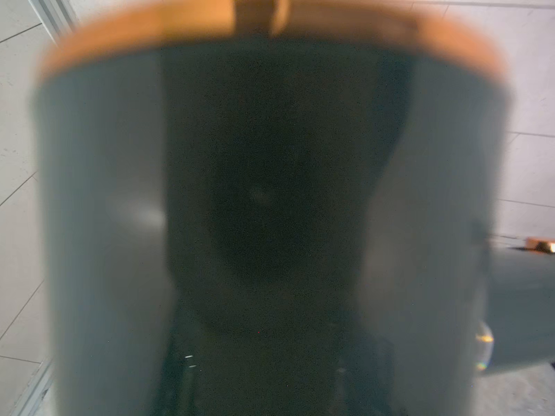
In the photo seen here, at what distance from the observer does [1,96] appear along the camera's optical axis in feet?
0.87

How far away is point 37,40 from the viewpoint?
0.29m

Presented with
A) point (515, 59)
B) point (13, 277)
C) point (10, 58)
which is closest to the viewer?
point (10, 58)

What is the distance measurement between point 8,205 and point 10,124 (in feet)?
0.32

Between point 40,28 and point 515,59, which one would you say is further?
point 515,59

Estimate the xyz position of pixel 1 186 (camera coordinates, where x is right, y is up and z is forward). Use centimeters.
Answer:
(-35.5, 2.7, 27.7)

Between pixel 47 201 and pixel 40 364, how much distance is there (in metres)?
0.26

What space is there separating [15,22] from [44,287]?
0.34 m

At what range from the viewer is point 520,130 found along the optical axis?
1.292ft

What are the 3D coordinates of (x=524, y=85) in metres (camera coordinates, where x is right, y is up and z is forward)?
(0.342, 0.160, 0.355)

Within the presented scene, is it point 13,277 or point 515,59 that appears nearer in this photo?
point 13,277

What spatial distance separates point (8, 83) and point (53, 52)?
74 millimetres

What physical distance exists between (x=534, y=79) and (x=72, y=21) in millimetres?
654

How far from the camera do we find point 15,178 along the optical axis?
290mm

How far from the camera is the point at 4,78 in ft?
0.88

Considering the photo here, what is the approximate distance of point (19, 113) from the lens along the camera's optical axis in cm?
28.6

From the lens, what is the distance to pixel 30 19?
0.28m

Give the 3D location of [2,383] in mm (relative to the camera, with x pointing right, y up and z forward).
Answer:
(-402, -239, 303)

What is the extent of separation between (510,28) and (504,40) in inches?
0.45

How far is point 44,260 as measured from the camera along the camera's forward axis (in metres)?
0.34

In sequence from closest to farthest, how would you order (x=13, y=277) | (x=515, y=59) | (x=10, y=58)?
(x=10, y=58) < (x=13, y=277) < (x=515, y=59)

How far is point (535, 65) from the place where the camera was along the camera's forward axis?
0.34m
